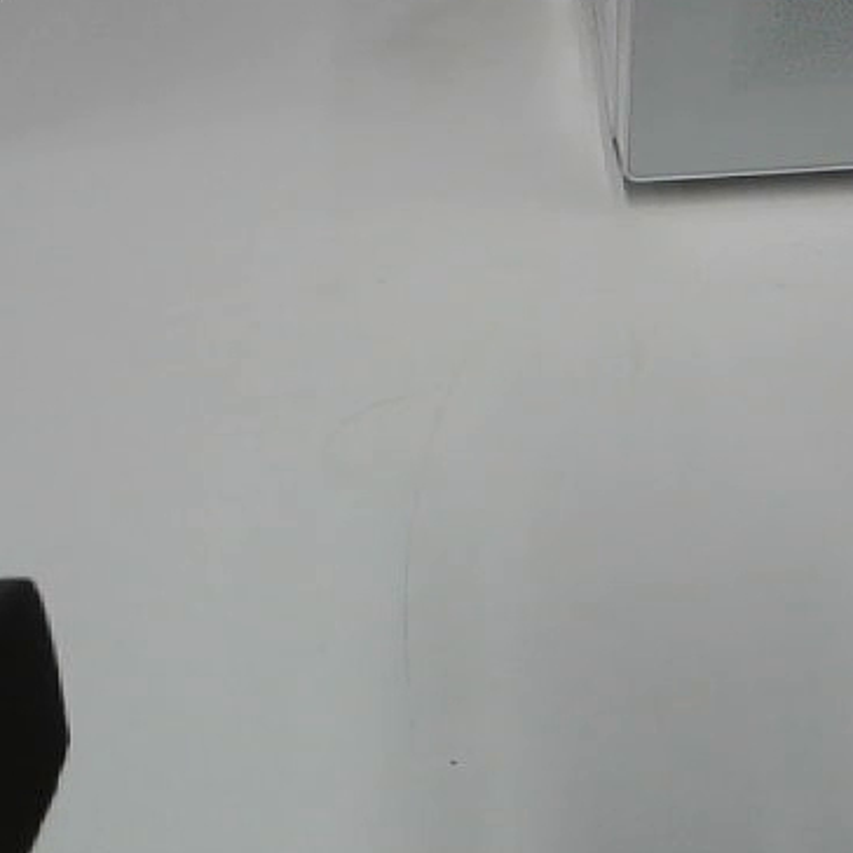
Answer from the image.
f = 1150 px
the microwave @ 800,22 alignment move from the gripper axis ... 4.7 in to the right, then 1.7 in up
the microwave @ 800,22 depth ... 18.3 in
